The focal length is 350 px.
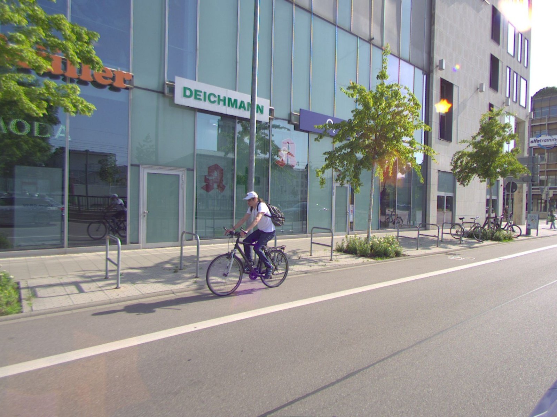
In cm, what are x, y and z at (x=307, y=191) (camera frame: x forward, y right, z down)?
(1425, 121, -69)

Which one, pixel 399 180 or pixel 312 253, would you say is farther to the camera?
pixel 399 180

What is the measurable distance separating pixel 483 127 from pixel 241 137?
12.2 m

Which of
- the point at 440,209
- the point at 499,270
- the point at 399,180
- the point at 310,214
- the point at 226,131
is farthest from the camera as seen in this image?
the point at 399,180

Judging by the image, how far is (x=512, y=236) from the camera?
1706cm

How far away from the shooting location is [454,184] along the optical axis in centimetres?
2201

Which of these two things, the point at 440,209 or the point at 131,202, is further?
the point at 440,209

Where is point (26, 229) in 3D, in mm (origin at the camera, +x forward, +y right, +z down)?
(8917, -6274, 501)

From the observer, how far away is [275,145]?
17434mm

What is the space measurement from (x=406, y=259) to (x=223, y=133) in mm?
10270

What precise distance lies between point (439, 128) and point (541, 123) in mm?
55516

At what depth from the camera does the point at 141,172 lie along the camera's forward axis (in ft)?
33.9

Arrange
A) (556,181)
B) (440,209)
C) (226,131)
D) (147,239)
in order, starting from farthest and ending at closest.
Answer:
(556,181), (440,209), (226,131), (147,239)

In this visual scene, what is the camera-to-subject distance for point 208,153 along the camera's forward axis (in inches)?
464

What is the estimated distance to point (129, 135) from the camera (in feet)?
33.2

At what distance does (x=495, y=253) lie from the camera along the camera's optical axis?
11.5m

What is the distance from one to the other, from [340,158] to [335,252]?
2870 millimetres

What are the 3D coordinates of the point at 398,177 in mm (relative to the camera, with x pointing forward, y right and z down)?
(22281, 7909, -1988)

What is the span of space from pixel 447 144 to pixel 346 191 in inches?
378

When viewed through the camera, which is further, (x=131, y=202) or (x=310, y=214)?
(x=310, y=214)

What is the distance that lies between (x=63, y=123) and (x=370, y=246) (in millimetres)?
9142

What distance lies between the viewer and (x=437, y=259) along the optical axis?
10354 millimetres

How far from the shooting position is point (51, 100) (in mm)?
6099
